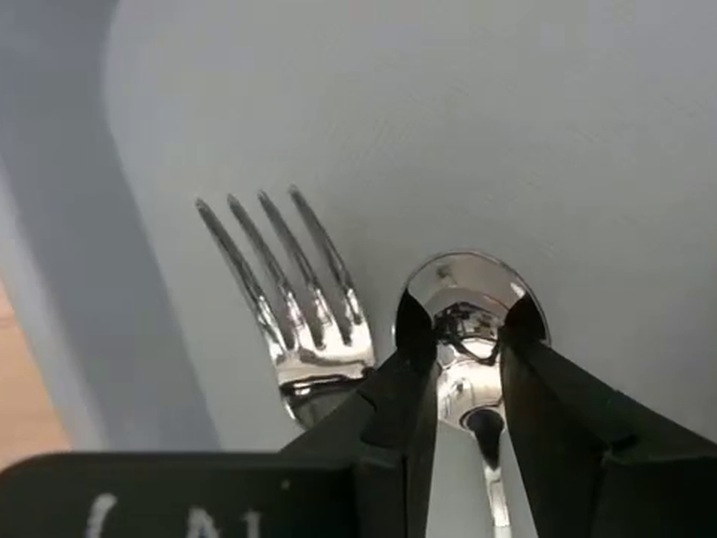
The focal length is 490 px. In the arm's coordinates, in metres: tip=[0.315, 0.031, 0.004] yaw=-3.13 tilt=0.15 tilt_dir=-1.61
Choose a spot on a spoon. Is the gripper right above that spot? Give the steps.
Spoon: at (465, 332)
Spot straight below the gripper: (466, 347)
Offset right in the picture ≈ 0.000 m
Offset up in the picture ≈ 0.003 m
Picture right, in the arm's axes = (cos(yaw), sin(yaw)) = (cos(-3.13), sin(-3.13)) = (-1.000, -0.012)
Picture up, in the arm's axes = (-sin(yaw), cos(yaw)) = (0.012, -1.000)
Move = offset right × picture right + offset up × picture up = 0.000 × (-1.000, -0.012) + 0.003 × (0.012, -1.000) = (0.000, -0.003) m
Target = tip + move = (0.315, 0.031) + (0.000, -0.003) = (0.315, 0.028) m
Length of the move = √(0.000² + (-0.003)²) = 0.003 m
Lined up (within 0.02 m)? 0.003 < 0.02, so yes
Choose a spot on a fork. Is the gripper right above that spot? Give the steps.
Fork: at (290, 293)
Spot straight below the gripper: (466, 347)
Offset right in the picture ≈ -0.043 m
Offset up in the picture ≈ 0.012 m
Picture right, in the arm's axes = (cos(yaw), sin(yaw)) = (cos(-3.13), sin(-3.13)) = (-1.000, -0.012)
Picture up, in the arm's axes = (-sin(yaw), cos(yaw)) = (0.012, -1.000)
Move = offset right × picture right + offset up × picture up = -0.043 × (-1.000, -0.012) + 0.012 × (0.012, -1.000) = (0.043, -0.011) m
Target = tip + move = (0.315, 0.031) + (0.043, -0.011) = (0.358, 0.020) m
Length of the move = √(0.043² + (-0.011)²) = 0.044 m
Lined up (within 0.02 m)? 0.044 ≥ 0.02, so no
